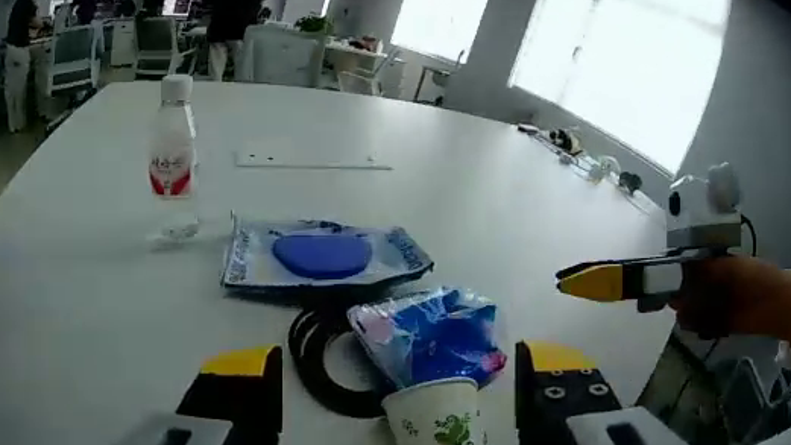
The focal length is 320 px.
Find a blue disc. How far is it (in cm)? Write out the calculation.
Pixel: (324, 254)
Edge pixels: (275, 257), (372, 254)
Size in pixels = sqrt((372 - 275)^2 + (257 - 254)^2) = 97 px
Physical size: about 10.6 cm
Depth = focal length * physical size / size in pixels = 320 * 10.6 / 97 = 35.0 cm
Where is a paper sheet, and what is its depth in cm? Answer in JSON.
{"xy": [311, 164], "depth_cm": 54.2}
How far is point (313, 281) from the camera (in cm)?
29.2
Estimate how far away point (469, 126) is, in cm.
119.1
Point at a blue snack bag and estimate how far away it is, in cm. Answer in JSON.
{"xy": [430, 333], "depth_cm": 24.7}
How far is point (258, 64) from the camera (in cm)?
142.5
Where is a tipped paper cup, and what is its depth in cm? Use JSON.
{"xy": [436, 441], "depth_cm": 15.5}
